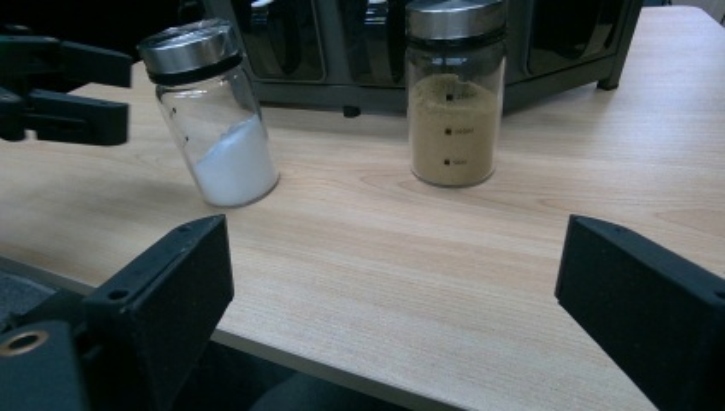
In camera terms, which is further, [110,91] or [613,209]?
[110,91]

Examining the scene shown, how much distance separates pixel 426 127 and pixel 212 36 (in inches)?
5.01

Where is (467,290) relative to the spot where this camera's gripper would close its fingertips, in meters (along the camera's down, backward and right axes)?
(0.033, -0.061, 0.040)

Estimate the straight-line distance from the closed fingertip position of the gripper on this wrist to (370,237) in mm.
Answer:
98

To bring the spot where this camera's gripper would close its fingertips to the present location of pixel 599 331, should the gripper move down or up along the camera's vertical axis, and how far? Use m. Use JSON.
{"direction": "down", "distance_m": 0.021}

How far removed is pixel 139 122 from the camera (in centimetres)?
39.3

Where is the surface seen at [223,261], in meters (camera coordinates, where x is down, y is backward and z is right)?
(0.014, -0.091, -0.034)

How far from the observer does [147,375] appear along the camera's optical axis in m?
0.061

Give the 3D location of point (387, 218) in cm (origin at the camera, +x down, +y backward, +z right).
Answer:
(0.8, -22.1, 1.5)

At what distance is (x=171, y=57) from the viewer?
0.193 m

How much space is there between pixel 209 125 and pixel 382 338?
153 millimetres

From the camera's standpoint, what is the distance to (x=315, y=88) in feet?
1.101

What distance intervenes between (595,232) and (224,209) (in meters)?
0.219

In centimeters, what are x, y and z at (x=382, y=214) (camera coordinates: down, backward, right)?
(0.6, -22.4, 1.2)

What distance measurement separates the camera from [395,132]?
30.3cm

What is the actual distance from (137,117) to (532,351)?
1.429 ft

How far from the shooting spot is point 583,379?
0.136 meters

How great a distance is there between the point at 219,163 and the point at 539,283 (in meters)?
0.190

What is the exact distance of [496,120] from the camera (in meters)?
0.221

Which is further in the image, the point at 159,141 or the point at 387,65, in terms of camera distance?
the point at 159,141

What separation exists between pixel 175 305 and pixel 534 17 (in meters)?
0.278

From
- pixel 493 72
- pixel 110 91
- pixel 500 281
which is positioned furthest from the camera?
pixel 110 91

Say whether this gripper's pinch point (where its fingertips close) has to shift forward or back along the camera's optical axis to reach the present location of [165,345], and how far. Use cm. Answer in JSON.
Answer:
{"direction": "back", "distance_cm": 4.7}

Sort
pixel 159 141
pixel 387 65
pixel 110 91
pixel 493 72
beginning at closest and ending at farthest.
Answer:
pixel 493 72, pixel 387 65, pixel 159 141, pixel 110 91

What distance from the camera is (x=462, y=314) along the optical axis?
16.3 centimetres

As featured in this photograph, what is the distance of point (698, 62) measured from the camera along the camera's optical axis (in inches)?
13.47

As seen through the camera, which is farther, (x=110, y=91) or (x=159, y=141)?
(x=110, y=91)
